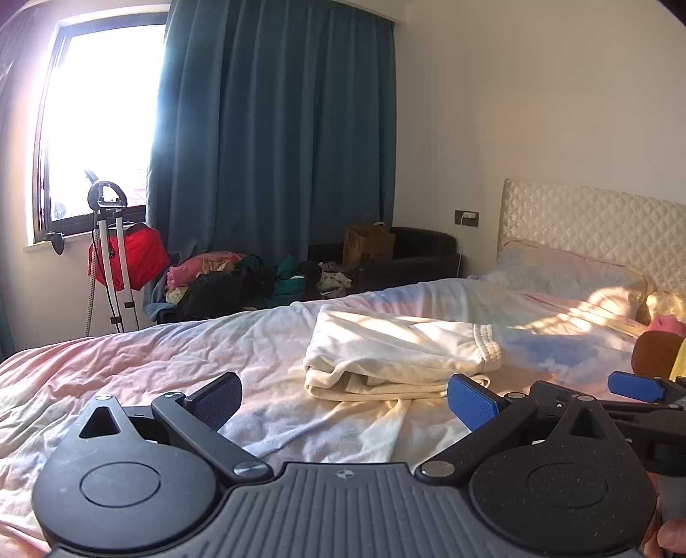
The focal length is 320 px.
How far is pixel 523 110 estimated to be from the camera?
1.23 meters

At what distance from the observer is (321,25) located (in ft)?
4.97

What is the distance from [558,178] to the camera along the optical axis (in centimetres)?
117.4

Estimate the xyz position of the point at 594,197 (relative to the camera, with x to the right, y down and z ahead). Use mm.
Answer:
(1082, -439, 1024)

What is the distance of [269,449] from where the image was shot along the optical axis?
398 millimetres

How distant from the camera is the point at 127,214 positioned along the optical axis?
141.6 centimetres

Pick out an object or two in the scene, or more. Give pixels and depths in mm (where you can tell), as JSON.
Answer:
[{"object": "dark armchair", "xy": [412, 258]}, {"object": "cream garment", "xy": [399, 356], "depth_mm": 559}, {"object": "stand", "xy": [122, 250], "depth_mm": 1174}, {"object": "pillow", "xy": [566, 275], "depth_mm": 1071}]

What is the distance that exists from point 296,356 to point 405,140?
5.806 feet

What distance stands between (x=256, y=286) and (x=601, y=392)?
1282 mm

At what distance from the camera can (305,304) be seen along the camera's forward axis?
0.93 metres

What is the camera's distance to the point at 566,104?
1.02 meters

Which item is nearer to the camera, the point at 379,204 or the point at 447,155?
the point at 447,155

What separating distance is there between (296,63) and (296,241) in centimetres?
113.7

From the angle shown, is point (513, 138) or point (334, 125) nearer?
point (513, 138)

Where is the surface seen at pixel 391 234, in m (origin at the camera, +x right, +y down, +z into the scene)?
(0.263, -0.370, 1.817)

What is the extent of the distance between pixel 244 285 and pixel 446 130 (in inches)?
56.37

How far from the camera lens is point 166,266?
136.5 cm

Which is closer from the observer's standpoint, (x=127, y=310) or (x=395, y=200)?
(x=127, y=310)
